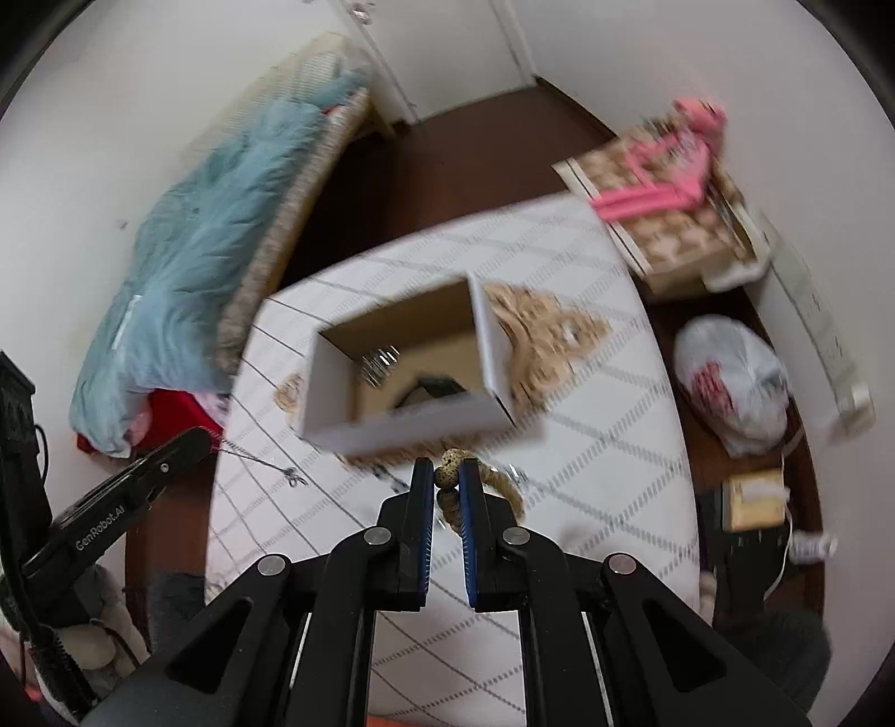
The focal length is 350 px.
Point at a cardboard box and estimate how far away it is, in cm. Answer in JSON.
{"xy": [446, 329], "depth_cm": 35.3}
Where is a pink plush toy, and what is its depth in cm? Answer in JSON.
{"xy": [694, 142], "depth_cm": 43.2}
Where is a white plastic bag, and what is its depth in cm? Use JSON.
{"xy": [731, 374], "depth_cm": 43.1}
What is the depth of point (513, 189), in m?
1.127
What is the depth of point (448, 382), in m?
0.298
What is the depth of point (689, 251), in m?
0.511
